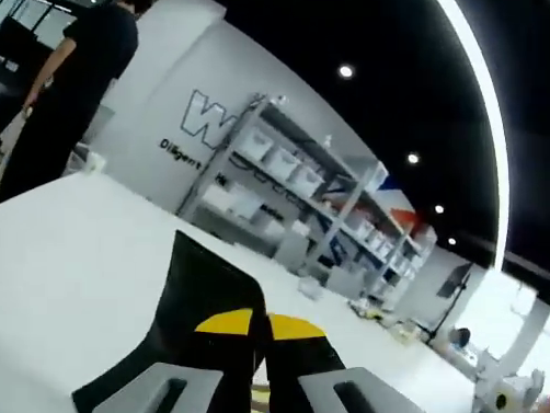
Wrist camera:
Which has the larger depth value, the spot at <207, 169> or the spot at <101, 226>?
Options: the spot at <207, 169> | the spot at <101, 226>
the spot at <207, 169>
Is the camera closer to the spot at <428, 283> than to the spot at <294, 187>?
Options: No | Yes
No
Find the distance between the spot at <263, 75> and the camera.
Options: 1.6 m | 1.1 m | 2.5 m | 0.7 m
2.5 m
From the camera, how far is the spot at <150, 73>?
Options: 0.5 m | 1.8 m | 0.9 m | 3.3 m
1.8 m
